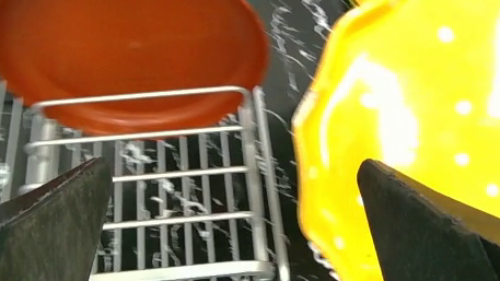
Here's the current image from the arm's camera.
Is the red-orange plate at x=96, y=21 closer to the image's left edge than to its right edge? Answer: yes
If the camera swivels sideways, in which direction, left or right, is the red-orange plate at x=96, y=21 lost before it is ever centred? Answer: right
